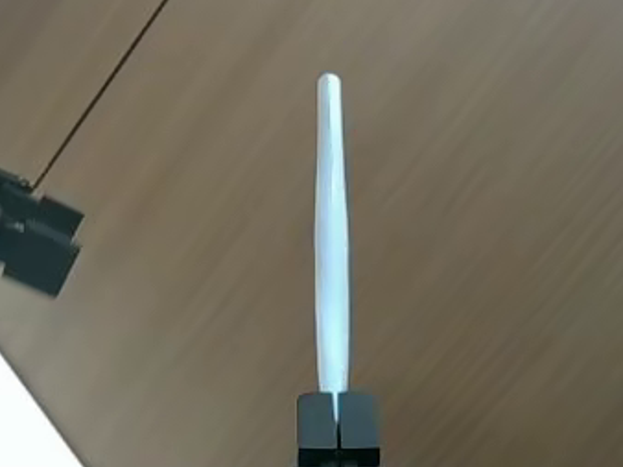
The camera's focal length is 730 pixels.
Is point (399, 314) nearer the camera than point (93, 58), or is it the reverse?
point (399, 314)
Let me know the depth of point (509, 447). (Unit: metres)
around 0.538 meters
Could you check which is nearer to the camera, point (347, 416) or point (441, 253)?
point (347, 416)
